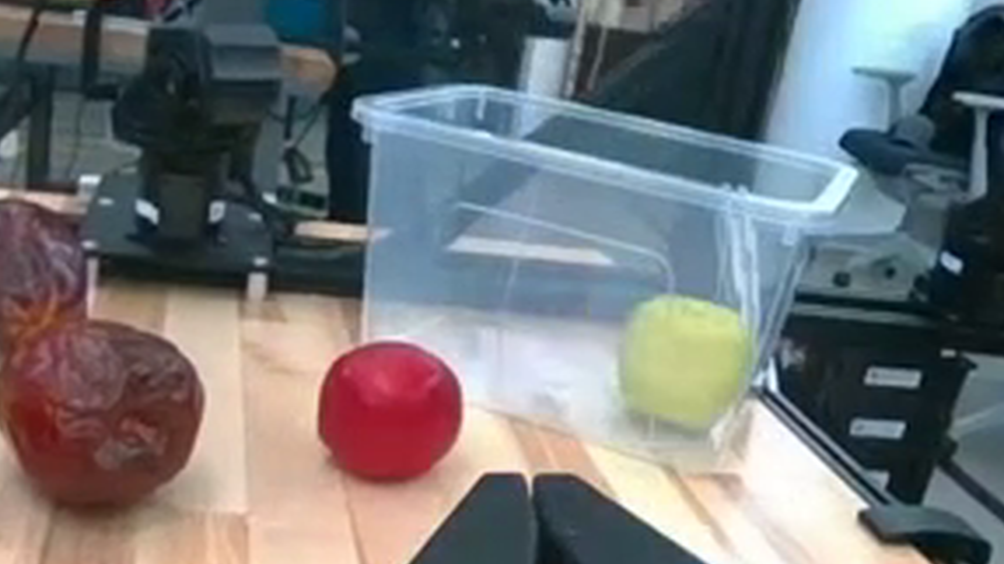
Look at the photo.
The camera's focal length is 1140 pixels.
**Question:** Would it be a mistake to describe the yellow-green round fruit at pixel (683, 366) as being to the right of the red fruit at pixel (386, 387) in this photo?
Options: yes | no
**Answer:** no

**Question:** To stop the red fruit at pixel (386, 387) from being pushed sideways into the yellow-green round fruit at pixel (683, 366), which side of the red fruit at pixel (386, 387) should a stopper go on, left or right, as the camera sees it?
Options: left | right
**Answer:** right

